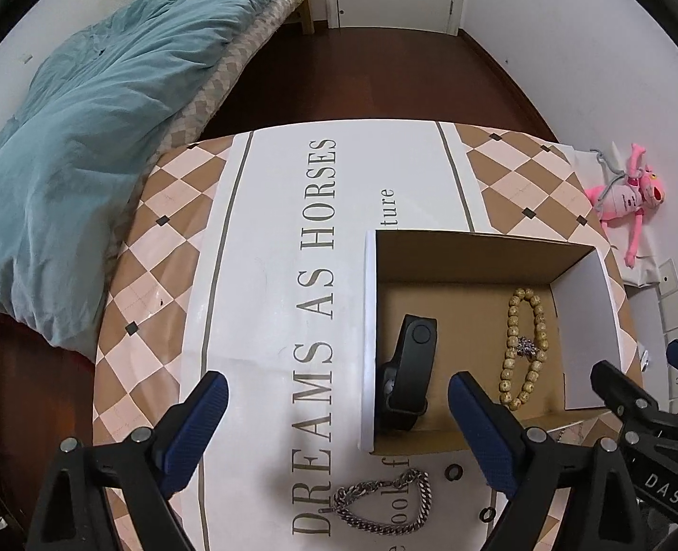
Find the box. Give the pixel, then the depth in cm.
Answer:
[369,339], 13.6 cm

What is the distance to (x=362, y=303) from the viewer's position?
8.57 inches

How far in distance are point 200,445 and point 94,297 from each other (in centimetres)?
24.3

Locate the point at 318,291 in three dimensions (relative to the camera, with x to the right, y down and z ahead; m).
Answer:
(-0.016, 0.012, 0.224)

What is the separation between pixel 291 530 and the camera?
14.6cm

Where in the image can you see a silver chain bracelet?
(384, 502)

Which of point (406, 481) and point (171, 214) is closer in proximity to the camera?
point (406, 481)

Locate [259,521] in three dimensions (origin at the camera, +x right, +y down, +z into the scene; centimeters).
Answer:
(-5.8, 17.8, 14.9)

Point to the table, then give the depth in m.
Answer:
(263,234), 0.249 m

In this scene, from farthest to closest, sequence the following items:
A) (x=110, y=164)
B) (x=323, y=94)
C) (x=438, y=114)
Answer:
(x=323, y=94) > (x=438, y=114) > (x=110, y=164)

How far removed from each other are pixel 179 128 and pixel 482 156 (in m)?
0.426

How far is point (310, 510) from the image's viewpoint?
0.154 metres

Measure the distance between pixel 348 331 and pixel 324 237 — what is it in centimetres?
8.3

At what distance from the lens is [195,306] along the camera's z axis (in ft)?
0.732

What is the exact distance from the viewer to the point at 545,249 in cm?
16.4

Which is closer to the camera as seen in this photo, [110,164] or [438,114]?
[110,164]

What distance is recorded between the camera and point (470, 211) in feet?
0.818

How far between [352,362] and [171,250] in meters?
0.198

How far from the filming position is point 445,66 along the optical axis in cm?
119.5

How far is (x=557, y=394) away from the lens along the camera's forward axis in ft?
0.570
